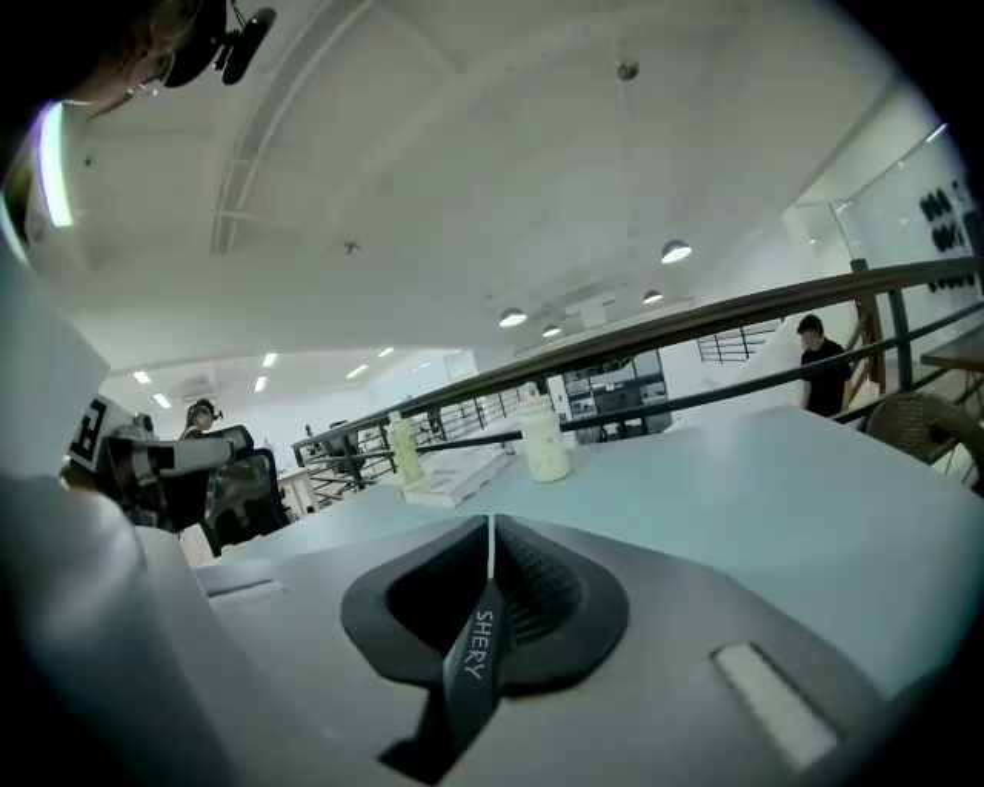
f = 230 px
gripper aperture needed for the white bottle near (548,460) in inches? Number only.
2.8
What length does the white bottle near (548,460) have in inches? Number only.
7.1
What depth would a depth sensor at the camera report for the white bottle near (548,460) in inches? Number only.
17.0
